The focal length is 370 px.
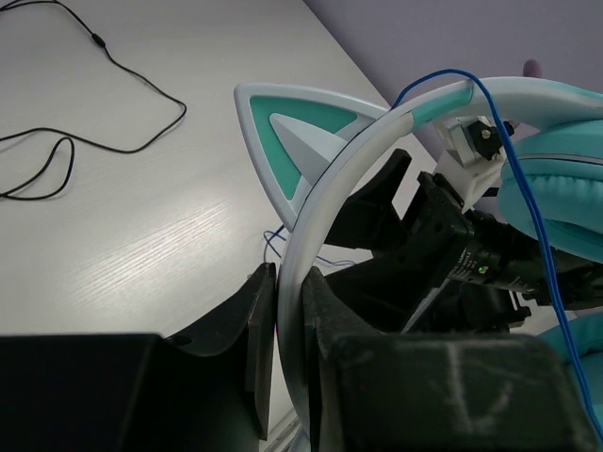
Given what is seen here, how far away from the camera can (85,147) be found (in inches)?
18.89

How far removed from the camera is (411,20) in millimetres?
702

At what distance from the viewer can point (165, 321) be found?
1.425 feet

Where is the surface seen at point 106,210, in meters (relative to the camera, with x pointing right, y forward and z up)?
(-0.247, 0.459, 0.026)

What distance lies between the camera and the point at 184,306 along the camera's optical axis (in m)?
0.451

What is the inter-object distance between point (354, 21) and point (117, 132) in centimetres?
55.3

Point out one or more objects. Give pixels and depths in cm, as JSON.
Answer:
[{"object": "headband", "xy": [349, 160], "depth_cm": 12.0}]

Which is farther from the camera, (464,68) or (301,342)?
(464,68)

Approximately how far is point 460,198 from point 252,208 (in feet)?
1.120

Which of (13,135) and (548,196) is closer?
(548,196)

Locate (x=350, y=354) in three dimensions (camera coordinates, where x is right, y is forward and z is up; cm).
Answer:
(0.4, 3.3, -1.1)

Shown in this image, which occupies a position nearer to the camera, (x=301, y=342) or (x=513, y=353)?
(x=513, y=353)

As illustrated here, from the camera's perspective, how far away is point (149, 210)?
48.2 centimetres

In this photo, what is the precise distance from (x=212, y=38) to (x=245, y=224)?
370 millimetres

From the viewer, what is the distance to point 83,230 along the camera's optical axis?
43.7 centimetres

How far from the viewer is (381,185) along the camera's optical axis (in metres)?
0.320

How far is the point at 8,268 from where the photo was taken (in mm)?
390

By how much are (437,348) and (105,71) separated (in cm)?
64.1
